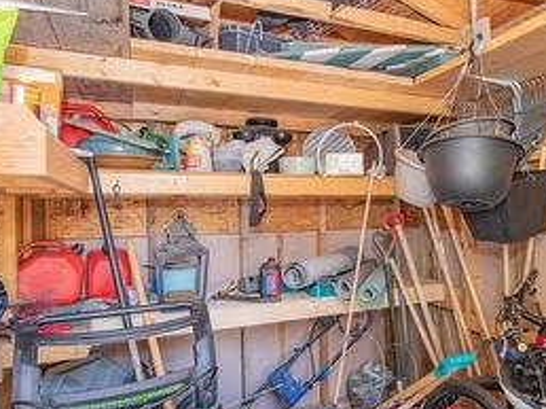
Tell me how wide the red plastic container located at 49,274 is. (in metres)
0.245 m

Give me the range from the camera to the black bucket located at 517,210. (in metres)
1.864 m

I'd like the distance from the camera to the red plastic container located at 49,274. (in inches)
68.7 in

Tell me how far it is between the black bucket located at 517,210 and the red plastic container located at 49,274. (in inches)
66.2 in

